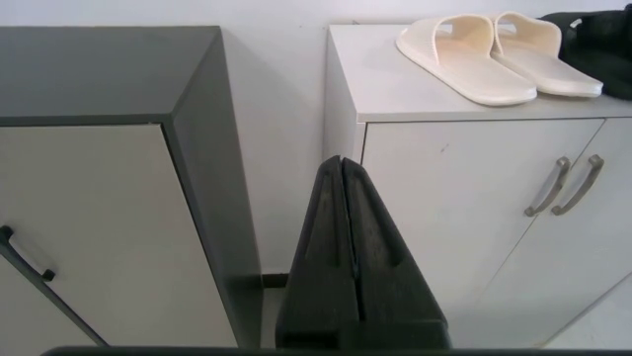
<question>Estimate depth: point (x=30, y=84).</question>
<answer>Close to 12.5 inches.</answer>
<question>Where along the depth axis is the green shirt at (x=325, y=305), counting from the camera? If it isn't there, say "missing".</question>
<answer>missing</answer>
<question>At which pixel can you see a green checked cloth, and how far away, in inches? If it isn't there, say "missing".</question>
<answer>missing</answer>
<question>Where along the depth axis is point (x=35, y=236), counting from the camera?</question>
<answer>Depth: 14.5 inches.</answer>
